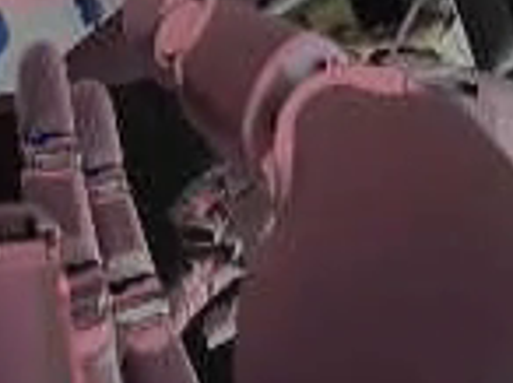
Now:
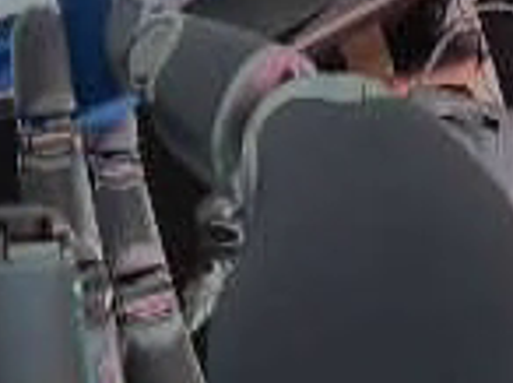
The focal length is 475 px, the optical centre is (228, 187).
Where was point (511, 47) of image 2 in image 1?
[482, 8]
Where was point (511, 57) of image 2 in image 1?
[482, 18]
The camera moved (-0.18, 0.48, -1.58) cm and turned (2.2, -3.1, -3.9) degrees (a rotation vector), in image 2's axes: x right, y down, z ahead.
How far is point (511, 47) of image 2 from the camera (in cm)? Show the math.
Match in image 1: (482, 8)
Lens distortion: too large to triangulate
Depth ≈ 127.8 cm
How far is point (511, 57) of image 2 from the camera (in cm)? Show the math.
Match in image 1: (482, 18)
Lens distortion: too large to triangulate
Depth ≈ 129.1 cm
